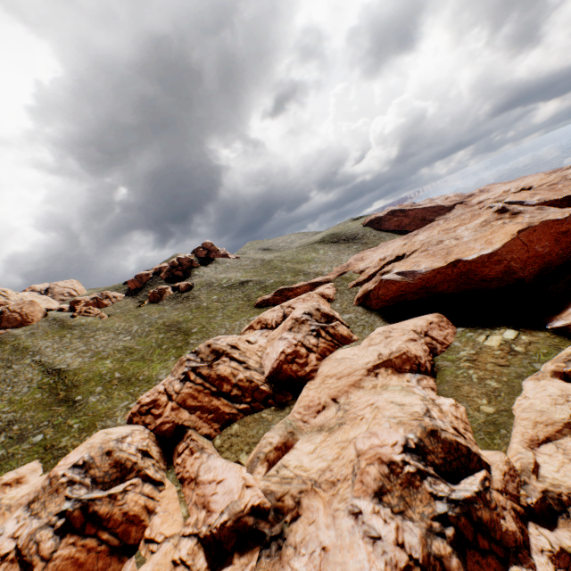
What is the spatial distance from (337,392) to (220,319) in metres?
33.7

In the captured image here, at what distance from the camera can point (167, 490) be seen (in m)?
27.3

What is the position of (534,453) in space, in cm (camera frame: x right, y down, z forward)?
(1877, 1266, 2148)

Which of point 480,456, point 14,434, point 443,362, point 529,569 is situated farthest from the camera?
point 14,434

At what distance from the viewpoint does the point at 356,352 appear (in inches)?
1454

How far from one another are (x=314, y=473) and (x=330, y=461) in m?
1.57

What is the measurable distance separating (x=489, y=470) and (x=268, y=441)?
1751 cm

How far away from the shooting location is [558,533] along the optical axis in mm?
17484

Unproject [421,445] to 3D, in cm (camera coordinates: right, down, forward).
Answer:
(936, 1102, 1964)

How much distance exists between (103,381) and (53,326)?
102 feet

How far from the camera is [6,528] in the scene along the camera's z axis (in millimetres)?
21484

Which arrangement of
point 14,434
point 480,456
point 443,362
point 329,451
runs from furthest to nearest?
1. point 14,434
2. point 443,362
3. point 329,451
4. point 480,456

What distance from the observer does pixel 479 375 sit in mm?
31094

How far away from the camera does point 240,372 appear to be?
121 feet

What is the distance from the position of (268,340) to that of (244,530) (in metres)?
26.1

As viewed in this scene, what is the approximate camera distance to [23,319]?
6650 cm

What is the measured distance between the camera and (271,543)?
20.2 m

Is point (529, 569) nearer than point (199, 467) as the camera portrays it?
Yes

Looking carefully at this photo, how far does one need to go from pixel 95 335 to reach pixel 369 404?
59740 millimetres

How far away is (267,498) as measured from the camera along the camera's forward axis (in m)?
22.4

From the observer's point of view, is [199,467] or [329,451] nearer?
[329,451]

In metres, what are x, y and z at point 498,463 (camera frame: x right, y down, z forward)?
(15.14, 12.66, 20.31)

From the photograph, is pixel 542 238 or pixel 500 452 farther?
pixel 542 238
